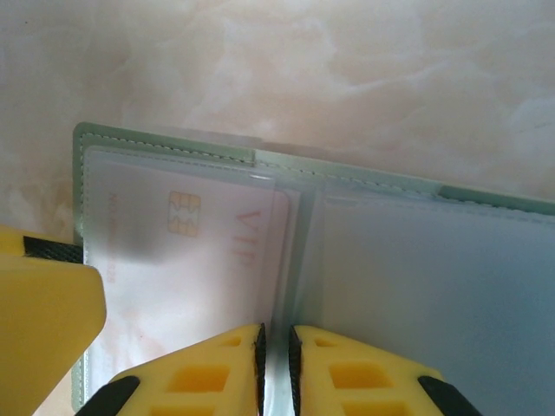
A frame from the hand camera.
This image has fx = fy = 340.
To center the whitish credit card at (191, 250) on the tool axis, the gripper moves 24 mm to the left and 23 mm up.
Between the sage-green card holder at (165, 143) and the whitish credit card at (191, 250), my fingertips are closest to the whitish credit card.
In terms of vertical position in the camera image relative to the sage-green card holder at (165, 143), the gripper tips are further down.
